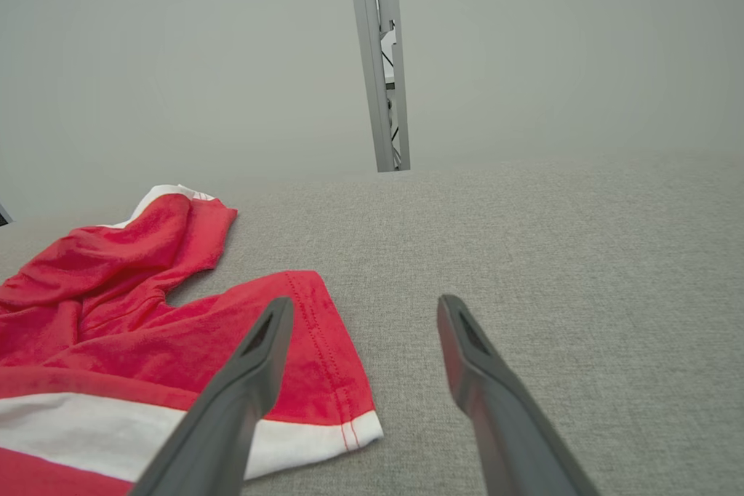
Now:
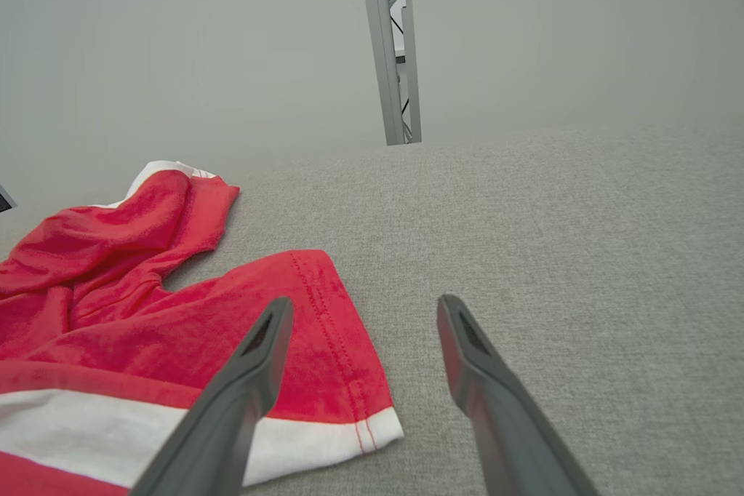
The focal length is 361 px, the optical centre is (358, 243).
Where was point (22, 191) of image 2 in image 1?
[17, 206]
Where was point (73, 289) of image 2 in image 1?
[82, 303]
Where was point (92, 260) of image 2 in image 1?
[101, 277]
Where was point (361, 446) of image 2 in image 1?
[346, 445]
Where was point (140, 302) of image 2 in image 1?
[145, 316]
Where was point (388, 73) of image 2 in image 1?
[379, 100]
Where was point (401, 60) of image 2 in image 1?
[390, 86]
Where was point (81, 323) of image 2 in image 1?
[90, 334]
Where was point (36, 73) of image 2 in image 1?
[39, 93]
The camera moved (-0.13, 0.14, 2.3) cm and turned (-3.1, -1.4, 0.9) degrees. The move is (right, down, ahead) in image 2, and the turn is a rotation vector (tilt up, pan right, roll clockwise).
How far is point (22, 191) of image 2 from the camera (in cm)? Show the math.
Match in image 1: (17, 206)
Lens distortion: too large to triangulate
Depth by eye ≈ 82.6 cm
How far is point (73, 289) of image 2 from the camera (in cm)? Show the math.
Match in image 1: (82, 303)
Lens distortion: small
Without the rotation = (82, 303) rotated by (3.1, 1.4, -0.9) degrees = (99, 286)
Parallax in x = 99 - 73 = 26 px
Pixels from centre = 99 - 358 = -259 px
Depth = (focal length × move right - pixels from centre × move ahead) / parallax = (361 × (-0.13) - (-259) × 2.3) / 26 = (-46.93 - (-595.7)) / 26 = 548.77 / 26 = 21.1 cm
